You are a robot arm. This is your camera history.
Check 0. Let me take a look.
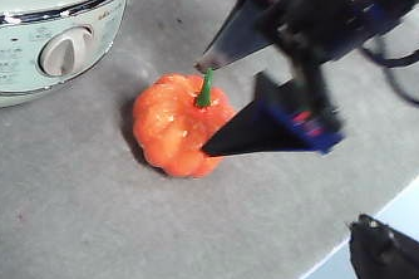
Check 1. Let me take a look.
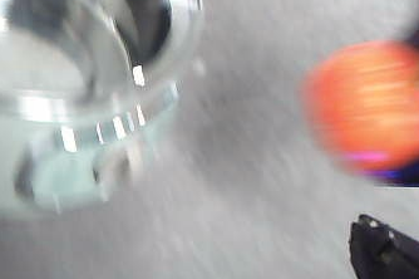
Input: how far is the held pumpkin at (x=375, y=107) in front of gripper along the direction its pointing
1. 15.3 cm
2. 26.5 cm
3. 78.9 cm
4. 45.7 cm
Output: 1
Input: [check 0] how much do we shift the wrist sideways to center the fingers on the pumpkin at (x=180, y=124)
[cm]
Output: 1.4 cm right
